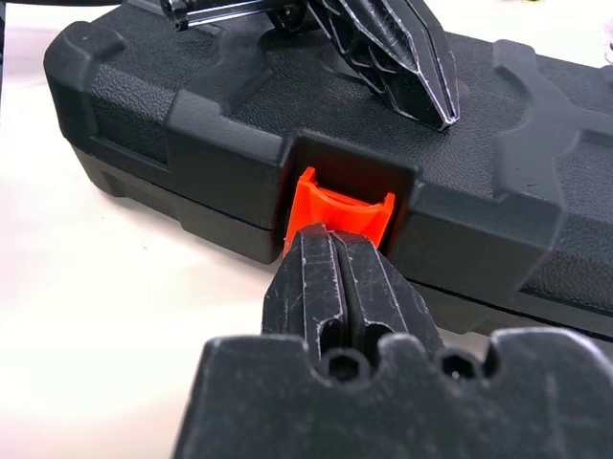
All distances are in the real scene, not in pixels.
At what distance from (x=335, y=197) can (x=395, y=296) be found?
0.047m

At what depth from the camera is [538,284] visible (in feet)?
0.349

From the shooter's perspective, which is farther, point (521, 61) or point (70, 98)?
point (521, 61)

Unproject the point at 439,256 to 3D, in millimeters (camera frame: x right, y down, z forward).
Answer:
(40, 9, 109)

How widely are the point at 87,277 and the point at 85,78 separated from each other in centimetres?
7.0

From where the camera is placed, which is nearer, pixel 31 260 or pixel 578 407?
pixel 578 407

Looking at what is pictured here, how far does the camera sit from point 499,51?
16.1cm

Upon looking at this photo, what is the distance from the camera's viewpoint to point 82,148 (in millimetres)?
137

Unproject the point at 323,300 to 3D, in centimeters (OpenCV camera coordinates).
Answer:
(0.4, 1.3, 6.5)

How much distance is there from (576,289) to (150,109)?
0.445 ft

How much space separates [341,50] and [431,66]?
0.031 metres

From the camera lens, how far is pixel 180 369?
12.1 centimetres

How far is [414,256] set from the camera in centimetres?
11.1

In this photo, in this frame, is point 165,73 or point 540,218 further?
point 165,73

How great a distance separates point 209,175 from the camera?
11.9 centimetres

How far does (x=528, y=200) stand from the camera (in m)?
0.101

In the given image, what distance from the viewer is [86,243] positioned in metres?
0.149
